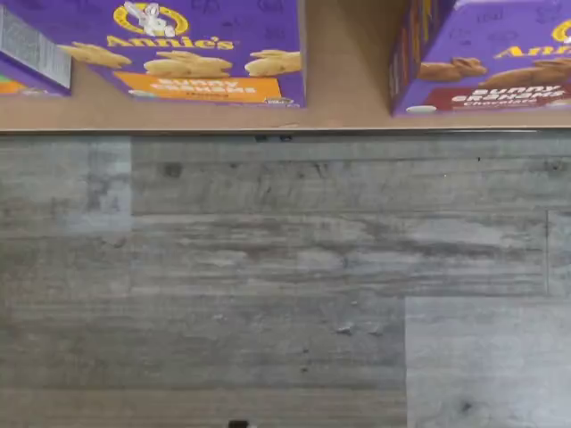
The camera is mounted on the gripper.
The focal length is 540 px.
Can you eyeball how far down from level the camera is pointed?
about 86°

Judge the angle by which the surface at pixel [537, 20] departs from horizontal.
about 88°

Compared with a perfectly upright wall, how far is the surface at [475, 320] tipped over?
about 90°

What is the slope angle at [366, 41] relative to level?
about 3°

